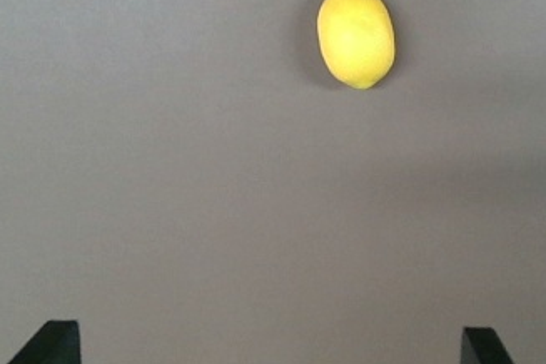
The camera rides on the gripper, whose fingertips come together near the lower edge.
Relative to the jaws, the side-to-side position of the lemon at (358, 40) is 47 mm right.
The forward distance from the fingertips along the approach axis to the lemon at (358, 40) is 369 mm.
